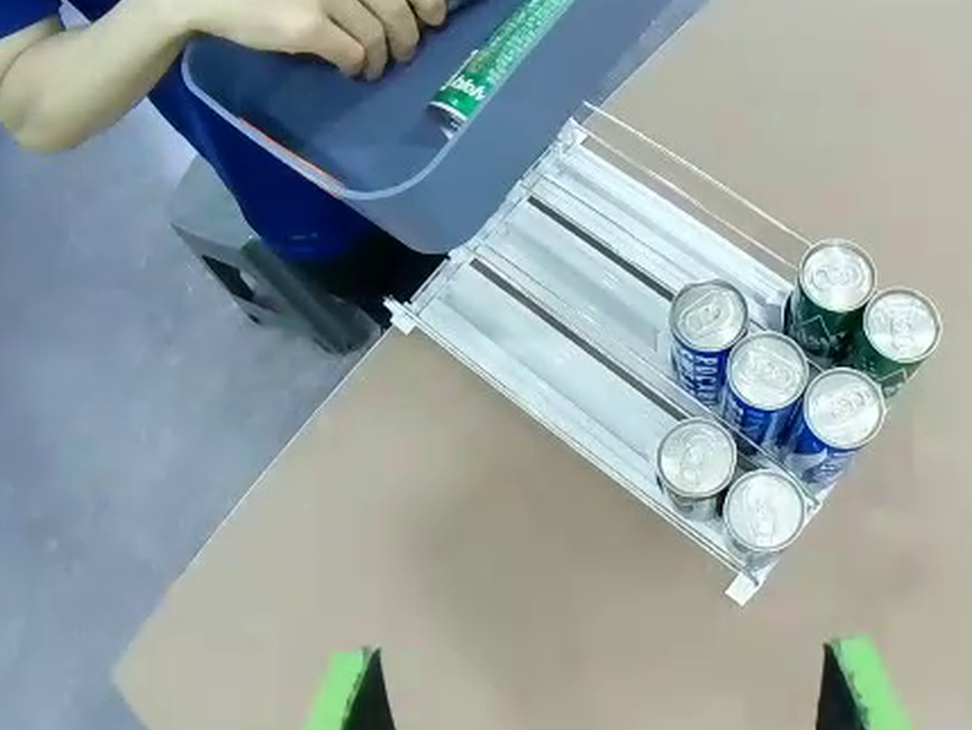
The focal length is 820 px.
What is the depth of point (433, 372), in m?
0.682
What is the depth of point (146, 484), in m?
1.642
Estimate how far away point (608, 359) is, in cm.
66.5
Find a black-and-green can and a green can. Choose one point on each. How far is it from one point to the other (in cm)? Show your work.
Black-and-green can: at (898, 332), depth: about 50.2 cm
Green can: at (832, 286), depth: about 51.5 cm
Gap across the image: about 5.1 cm
Depth gap = 51.5 - 50.2 = 1.3 cm
Distance = sqrt(gap across the image^2 + depth gap^2) = sqrt(5.1^2 + 1.3^2) = 5.3 cm
